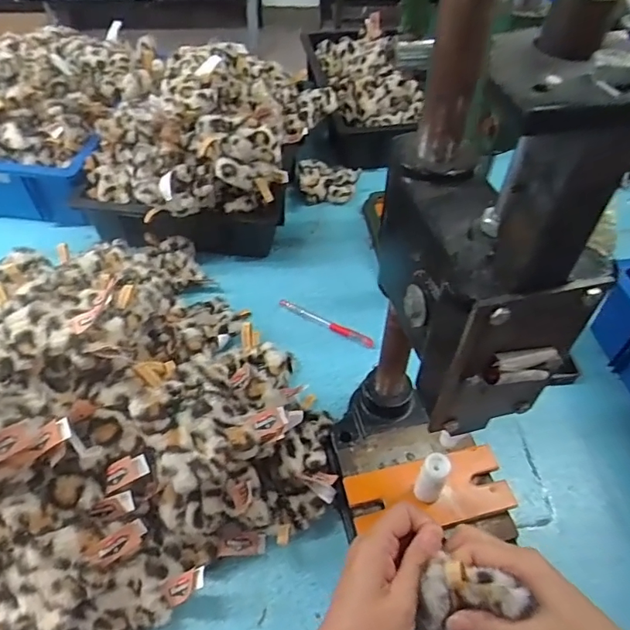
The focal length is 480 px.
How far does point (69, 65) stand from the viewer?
90.3 centimetres

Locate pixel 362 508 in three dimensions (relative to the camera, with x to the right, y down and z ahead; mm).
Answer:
(47, 192, 475)

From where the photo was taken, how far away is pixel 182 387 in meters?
0.469

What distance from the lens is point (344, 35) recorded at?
1.169 meters

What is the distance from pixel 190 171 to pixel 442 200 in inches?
17.83

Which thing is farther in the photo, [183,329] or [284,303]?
[284,303]

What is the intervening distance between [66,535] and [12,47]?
882 millimetres

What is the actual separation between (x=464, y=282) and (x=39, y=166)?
746mm

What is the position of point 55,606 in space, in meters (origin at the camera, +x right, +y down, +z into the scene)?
(-0.217, 0.244, 0.407)

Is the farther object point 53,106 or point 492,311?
point 53,106

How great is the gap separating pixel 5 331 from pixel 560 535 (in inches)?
23.32

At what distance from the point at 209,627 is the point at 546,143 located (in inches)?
18.78

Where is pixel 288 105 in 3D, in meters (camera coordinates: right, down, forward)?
(-0.049, -0.386, 0.901)

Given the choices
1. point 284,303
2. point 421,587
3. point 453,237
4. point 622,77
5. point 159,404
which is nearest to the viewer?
point 622,77

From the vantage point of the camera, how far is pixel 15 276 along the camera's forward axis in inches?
21.53

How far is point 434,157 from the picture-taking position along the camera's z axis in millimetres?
331

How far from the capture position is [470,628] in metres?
0.319

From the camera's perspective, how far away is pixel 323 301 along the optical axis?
0.725 m

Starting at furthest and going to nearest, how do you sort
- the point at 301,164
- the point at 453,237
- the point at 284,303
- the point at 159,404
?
the point at 301,164
the point at 284,303
the point at 159,404
the point at 453,237

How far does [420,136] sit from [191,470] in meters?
0.331

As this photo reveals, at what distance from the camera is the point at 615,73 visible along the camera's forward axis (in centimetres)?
17.7

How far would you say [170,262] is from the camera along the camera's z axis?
0.731 metres

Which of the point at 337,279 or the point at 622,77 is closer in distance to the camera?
the point at 622,77
